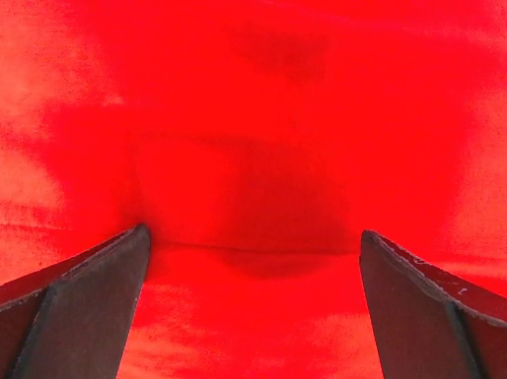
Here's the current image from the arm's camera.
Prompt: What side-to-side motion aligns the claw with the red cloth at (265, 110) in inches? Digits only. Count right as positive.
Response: 0.2

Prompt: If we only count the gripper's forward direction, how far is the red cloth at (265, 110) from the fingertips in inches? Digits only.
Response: 1.0

